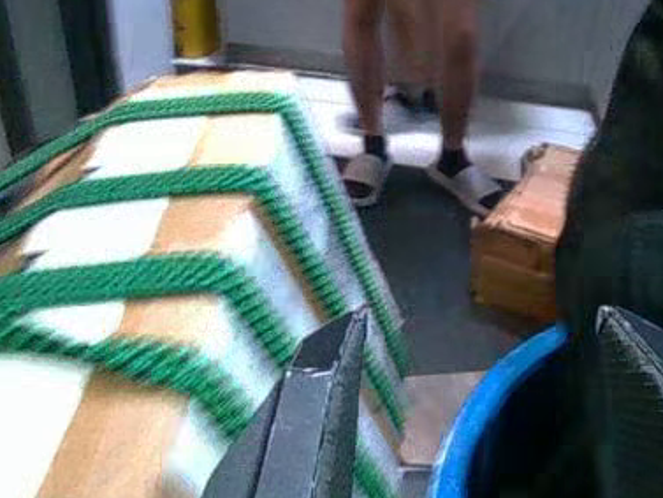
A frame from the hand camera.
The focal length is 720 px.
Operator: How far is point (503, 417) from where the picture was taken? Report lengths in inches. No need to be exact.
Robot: That's 13 in.
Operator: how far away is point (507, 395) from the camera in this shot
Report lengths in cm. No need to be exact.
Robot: Estimated at 32 cm.
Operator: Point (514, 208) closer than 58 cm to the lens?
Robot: No.
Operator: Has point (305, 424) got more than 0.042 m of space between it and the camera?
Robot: Yes.
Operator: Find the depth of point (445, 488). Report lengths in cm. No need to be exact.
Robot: I'd estimate 27 cm.
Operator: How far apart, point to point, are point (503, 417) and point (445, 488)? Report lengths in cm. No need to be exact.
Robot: Roughly 6 cm.
